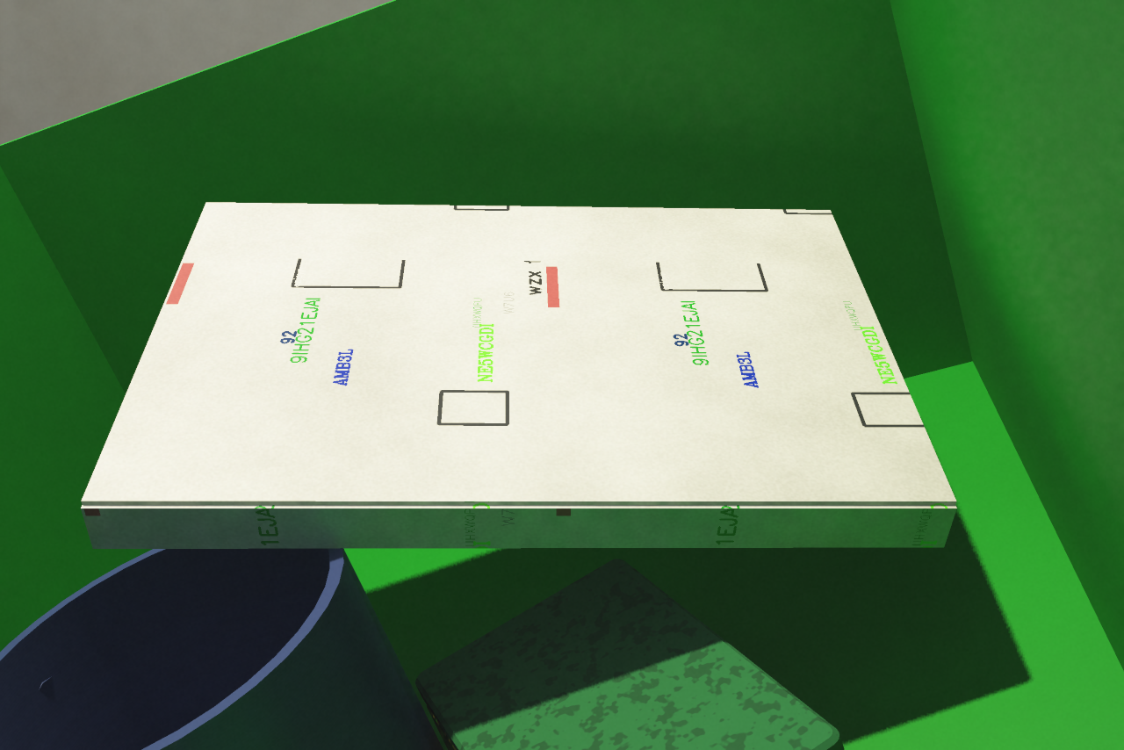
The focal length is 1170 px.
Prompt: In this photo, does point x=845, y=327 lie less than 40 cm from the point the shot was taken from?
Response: yes

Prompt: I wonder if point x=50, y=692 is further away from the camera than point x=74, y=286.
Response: no

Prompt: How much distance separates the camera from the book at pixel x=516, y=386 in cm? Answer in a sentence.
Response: Along the camera's viewing axis, the book at pixel x=516, y=386 is 26.6 cm out.

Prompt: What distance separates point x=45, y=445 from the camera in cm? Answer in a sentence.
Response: The photo places point x=45, y=445 at a depth of 37.8 cm.

